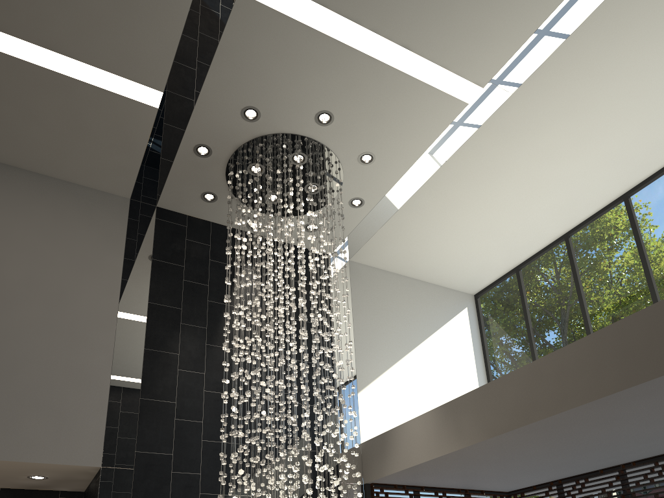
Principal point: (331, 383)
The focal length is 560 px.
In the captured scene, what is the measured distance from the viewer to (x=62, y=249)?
585 cm

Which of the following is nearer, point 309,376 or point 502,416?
point 502,416

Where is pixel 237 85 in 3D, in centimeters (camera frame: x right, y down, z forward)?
(-86, -272, 510)

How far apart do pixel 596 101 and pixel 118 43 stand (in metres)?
4.43

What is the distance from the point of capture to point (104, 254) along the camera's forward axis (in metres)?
6.06

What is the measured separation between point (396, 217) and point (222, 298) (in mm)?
2380

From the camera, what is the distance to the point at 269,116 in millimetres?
5440

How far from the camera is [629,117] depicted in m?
5.64

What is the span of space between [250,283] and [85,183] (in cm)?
248

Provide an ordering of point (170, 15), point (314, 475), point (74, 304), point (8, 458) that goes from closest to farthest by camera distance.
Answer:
point (170, 15) → point (8, 458) → point (74, 304) → point (314, 475)

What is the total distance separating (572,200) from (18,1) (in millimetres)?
5946

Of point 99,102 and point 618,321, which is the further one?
point 99,102

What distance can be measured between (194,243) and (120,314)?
52.9 inches

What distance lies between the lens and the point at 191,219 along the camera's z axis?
676 cm

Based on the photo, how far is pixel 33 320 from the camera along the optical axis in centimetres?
546

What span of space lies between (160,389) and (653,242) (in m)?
5.71

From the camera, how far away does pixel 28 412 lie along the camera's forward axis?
5164 millimetres

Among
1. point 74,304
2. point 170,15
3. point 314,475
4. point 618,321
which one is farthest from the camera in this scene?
point 314,475

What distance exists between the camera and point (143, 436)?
5601 mm

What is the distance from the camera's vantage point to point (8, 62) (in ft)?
15.7

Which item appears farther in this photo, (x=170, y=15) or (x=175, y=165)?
(x=175, y=165)

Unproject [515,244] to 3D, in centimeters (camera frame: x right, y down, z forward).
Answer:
(250, -189, 762)

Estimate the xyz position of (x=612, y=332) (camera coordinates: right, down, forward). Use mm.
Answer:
(2020, -363, 4027)
